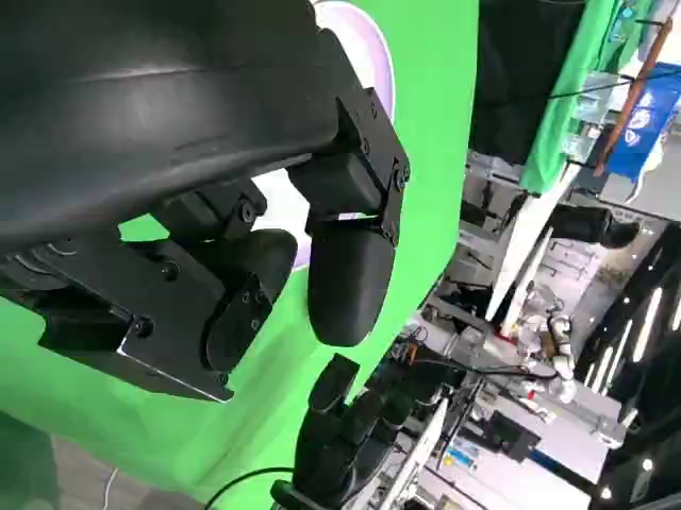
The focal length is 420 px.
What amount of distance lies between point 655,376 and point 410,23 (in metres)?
4.498

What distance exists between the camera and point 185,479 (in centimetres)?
37.3

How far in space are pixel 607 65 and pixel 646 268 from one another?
3684 mm

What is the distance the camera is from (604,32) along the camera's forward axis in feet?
2.624

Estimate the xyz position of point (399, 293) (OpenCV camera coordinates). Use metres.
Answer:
(0.086, 0.060, 0.676)

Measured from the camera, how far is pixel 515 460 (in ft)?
10.311

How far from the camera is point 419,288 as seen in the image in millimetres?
764

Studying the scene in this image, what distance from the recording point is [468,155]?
115.4 cm

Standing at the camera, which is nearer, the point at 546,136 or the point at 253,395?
the point at 253,395

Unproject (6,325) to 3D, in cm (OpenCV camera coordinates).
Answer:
(-16.2, 3.3, 19.8)

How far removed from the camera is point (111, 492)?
1.302 metres

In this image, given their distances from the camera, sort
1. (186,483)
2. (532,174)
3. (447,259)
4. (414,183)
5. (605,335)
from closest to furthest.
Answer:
(186,483), (414,183), (447,259), (532,174), (605,335)

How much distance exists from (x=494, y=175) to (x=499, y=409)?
103.80 inches

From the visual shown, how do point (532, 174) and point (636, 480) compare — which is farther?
point (636, 480)

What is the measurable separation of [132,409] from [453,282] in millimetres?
4101

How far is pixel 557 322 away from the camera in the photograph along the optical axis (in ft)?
9.759

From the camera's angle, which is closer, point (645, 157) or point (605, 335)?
point (645, 157)

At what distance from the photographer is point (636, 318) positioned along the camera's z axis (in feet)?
12.648

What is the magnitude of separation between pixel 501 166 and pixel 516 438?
2.734 metres

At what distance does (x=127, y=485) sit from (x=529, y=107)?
1613mm

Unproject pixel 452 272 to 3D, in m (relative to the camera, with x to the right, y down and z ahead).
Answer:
(1.060, 0.159, 4.185)

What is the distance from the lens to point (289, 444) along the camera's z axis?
1.773 feet

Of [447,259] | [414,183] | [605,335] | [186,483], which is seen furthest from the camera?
[605,335]
